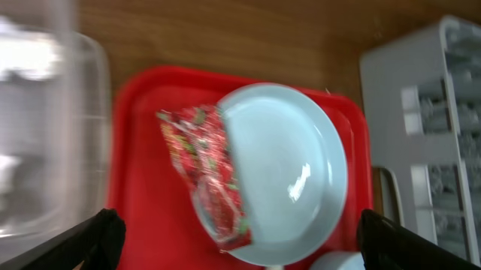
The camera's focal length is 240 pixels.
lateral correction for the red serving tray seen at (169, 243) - Left.
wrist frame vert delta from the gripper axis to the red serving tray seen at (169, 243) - 11.4 centimetres down.
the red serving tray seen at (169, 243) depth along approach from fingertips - 8.5 centimetres.
